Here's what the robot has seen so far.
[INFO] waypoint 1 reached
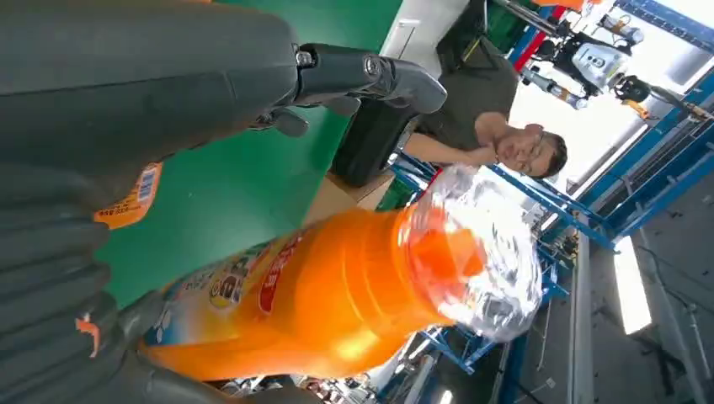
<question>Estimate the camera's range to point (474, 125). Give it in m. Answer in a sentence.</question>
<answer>It's about 1.33 m away.</answer>
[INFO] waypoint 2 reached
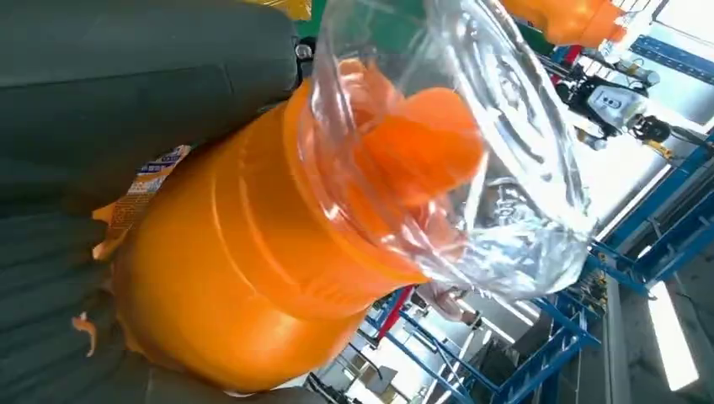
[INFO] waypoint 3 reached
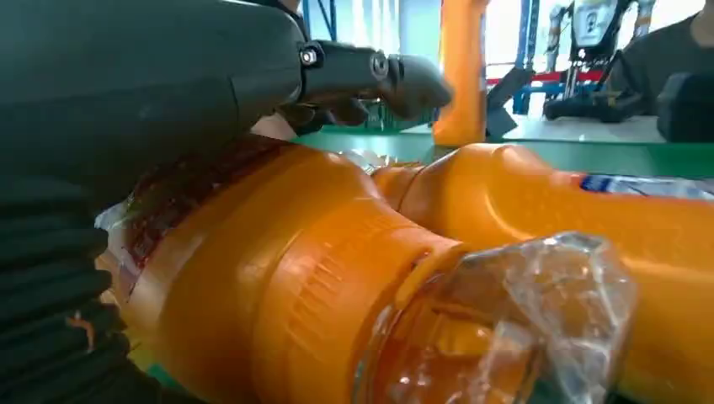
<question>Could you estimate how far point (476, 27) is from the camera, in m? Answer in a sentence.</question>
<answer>It's 0.44 m away.</answer>
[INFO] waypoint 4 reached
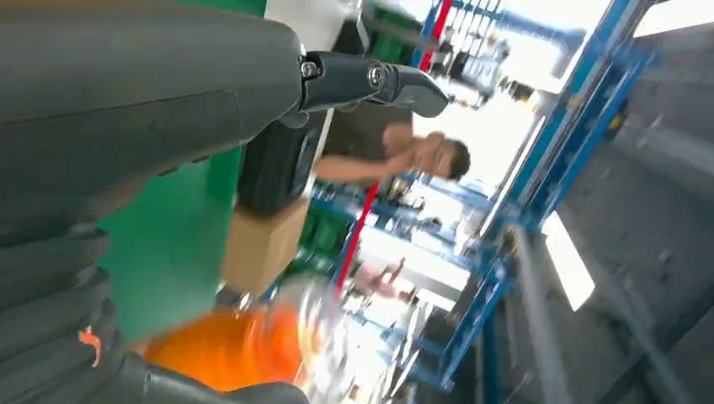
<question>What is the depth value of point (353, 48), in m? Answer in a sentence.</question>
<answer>The camera is 1.06 m from point (353, 48).</answer>
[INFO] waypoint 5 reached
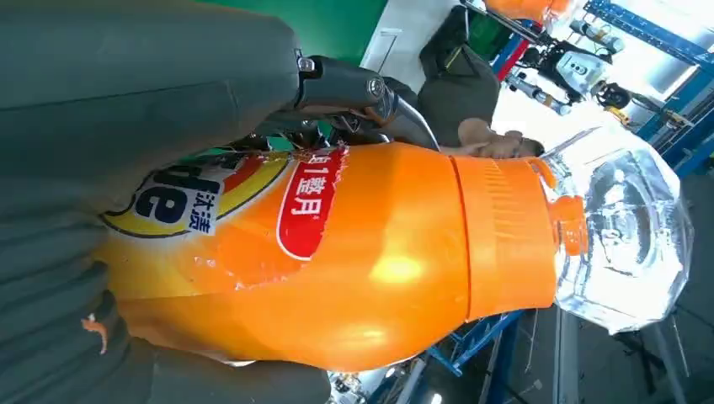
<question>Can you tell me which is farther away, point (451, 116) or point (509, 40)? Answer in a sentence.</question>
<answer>Point (509, 40) is more distant.</answer>
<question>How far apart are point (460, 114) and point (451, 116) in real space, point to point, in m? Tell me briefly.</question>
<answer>Roughly 0.03 m in a straight line.</answer>
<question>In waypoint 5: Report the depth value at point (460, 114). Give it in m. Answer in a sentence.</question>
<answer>That's 1.32 m.</answer>
